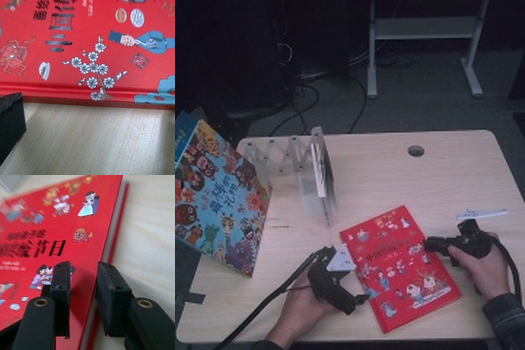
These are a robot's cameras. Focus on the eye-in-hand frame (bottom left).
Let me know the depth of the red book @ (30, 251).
15.6 centimeters
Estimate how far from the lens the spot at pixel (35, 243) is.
15.9 centimeters
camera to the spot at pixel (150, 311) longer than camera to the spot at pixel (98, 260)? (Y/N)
N
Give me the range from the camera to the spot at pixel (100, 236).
12.2 centimeters
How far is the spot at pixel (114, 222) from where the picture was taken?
14.9 centimeters
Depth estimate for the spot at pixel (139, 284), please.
11.9 centimeters
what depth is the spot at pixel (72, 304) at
9.5 centimeters
